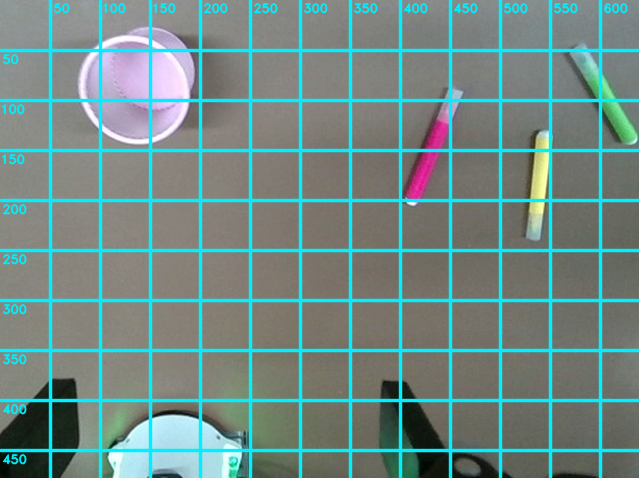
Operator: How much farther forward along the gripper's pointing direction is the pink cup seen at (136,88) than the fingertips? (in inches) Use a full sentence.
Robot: For the fingertips to be even with the pink cup seen at (136,88), the arm must advance 14.2 inches.
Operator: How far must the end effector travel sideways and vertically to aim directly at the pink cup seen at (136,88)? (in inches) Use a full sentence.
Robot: To center the pink cup seen at (136,88) on the tool axis, the gripper moves 4.5 inches to the left and 6.3 inches up.
